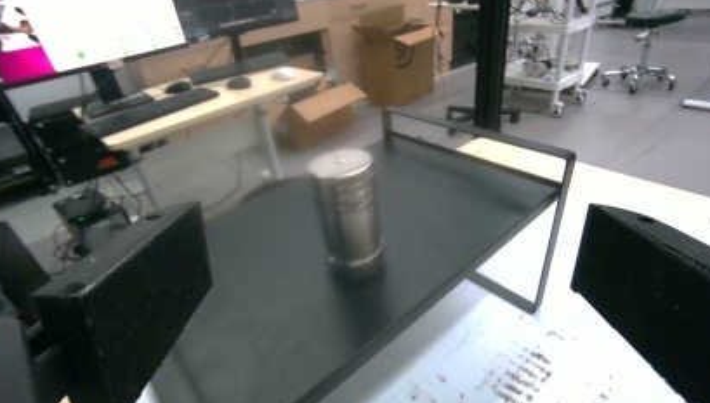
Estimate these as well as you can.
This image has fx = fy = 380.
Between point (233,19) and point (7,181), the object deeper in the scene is point (7,181).
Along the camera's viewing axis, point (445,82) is 11 feet out.
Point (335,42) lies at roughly 9 feet from the camera.
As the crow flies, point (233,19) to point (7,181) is 6 feet.
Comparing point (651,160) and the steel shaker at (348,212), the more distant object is point (651,160).
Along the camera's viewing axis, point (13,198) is 7 feet out.
